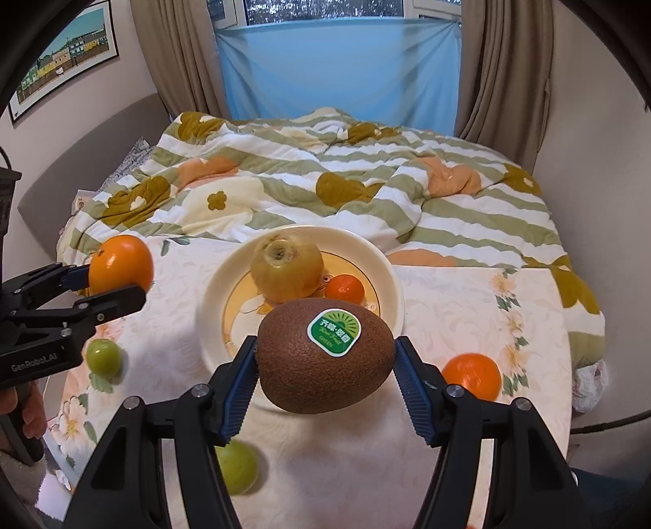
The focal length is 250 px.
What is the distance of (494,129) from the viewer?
2.851 ft

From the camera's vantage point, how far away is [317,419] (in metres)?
0.192

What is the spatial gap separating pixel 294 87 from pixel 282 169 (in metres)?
0.795

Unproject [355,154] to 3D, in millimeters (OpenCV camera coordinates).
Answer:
(105, -446, 823)

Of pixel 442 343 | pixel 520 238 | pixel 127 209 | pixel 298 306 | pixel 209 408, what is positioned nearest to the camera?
pixel 209 408

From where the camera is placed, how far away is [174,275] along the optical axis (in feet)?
0.997

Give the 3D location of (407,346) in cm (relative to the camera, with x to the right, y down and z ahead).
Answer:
(3.5, 3.0, 10.3)

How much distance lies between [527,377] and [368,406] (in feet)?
0.575

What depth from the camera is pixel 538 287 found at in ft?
0.776

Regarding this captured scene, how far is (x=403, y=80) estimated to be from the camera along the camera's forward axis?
943 millimetres

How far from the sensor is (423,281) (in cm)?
27.7

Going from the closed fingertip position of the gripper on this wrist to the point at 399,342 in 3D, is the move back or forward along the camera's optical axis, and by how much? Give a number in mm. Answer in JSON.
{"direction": "back", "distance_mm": 22}

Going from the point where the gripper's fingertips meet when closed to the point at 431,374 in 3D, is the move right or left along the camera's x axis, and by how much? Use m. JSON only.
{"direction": "right", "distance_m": 0.039}

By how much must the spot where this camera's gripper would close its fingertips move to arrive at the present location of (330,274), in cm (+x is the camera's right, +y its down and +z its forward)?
(0.4, -4.0, 14.6)

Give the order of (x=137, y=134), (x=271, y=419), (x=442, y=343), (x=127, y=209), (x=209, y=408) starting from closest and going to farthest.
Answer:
(x=209, y=408), (x=271, y=419), (x=442, y=343), (x=127, y=209), (x=137, y=134)

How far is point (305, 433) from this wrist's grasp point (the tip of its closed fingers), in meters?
0.114

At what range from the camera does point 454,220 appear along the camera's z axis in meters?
0.600

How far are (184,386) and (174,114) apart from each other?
164.9 centimetres

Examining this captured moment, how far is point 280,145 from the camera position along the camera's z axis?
2.577ft

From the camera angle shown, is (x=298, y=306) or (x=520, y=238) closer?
(x=298, y=306)

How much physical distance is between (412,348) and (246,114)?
5.463ft

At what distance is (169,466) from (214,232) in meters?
0.591

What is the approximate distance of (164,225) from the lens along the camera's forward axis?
2.243 feet

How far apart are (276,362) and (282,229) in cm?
21.4

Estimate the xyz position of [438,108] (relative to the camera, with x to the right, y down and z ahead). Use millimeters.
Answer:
(600, -911, 1017)

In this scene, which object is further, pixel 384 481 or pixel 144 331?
pixel 144 331

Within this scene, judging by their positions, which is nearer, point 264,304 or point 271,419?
point 271,419
